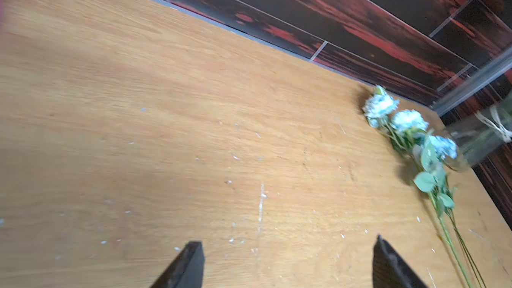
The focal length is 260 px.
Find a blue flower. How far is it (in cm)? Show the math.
Location: (408, 119)
Edges: (391, 122), (423, 119)
Size in the image = √((423 - 391)² + (122 - 119)²) = 32 px
Real size ≈ 6.7 cm
Depth = focal length × real size / size in the image = 260 × 6.7 / 32 = 54.4 cm
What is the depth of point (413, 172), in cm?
51.3
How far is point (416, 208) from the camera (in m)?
0.446
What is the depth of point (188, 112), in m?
0.310
